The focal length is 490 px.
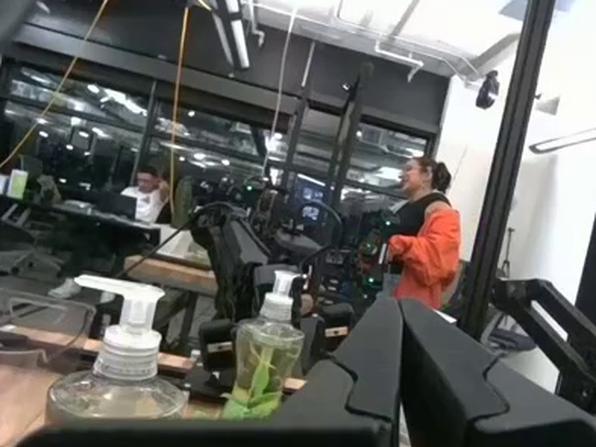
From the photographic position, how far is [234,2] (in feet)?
11.46

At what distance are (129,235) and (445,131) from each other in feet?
9.77

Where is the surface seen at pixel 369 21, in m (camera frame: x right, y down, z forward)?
(0.598, -1.673, 4.075)

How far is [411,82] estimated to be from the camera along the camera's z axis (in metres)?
4.69

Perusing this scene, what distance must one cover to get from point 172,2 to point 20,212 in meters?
2.20

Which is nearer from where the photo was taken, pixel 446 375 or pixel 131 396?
pixel 446 375

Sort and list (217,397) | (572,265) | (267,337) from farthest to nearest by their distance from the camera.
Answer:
(572,265) → (217,397) → (267,337)

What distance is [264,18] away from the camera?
4400mm

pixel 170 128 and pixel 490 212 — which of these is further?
pixel 170 128

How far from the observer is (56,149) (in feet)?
14.60

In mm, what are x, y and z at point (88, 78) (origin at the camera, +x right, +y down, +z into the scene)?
(-1786, -1252, 4489)

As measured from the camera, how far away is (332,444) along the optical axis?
3.5 cm

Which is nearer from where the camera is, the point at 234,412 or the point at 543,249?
the point at 234,412

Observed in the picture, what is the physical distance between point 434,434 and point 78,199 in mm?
4659

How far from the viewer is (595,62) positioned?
3.11 metres

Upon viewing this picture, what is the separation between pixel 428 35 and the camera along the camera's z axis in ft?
13.22

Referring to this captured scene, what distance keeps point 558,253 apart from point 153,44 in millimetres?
3861

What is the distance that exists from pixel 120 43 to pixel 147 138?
869 millimetres

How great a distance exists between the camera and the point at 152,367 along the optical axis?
25.5 cm

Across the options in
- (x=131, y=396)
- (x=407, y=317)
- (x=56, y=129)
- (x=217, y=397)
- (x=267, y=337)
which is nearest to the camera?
(x=407, y=317)

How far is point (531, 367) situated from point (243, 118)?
3195 millimetres

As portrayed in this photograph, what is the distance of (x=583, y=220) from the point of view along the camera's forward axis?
3.54m

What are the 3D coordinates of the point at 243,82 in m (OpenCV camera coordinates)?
(-0.476, -1.265, 4.538)
